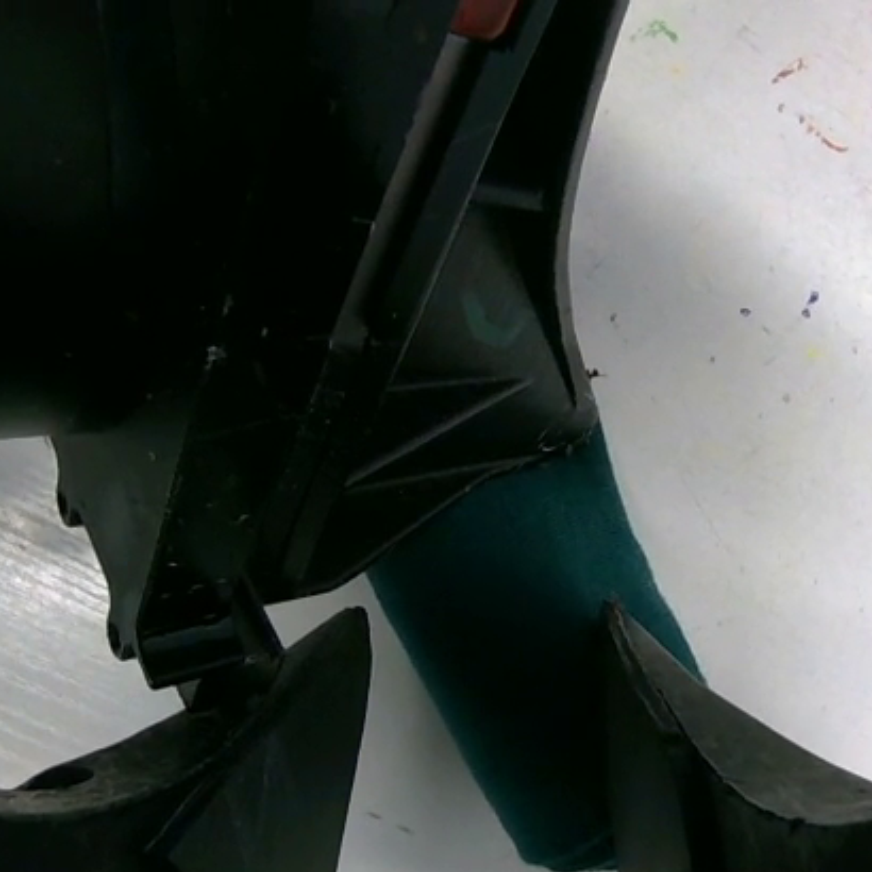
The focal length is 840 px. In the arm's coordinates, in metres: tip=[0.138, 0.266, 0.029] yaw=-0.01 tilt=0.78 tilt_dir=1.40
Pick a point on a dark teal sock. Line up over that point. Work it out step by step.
Dark teal sock: pixel (496, 590)
Where the gripper would land: (472, 609)
Error right in the image ~ 0.004 m
Error up in the image ~ 0.004 m
Image right, in the arm's axes = (cos(yaw), sin(yaw)) = (cos(-0.01), sin(-0.01)) = (1.000, -0.010)
Image up, in the arm's axes = (-sin(yaw), cos(yaw)) = (0.010, 1.000)
Move = error right * image right + error up * image up = 0.004 * (1.000, -0.010) + 0.004 * (0.010, 1.000) = (0.004, 0.004) m
Goal = tip + move = (0.138, 0.266) + (0.004, 0.004) = (0.142, 0.270) m
Length of the move = sqrt(0.004**2 + 0.004**2) = 0.006 m
Lined up already (within 0.02 m)? 0.006 < 0.02, so yes
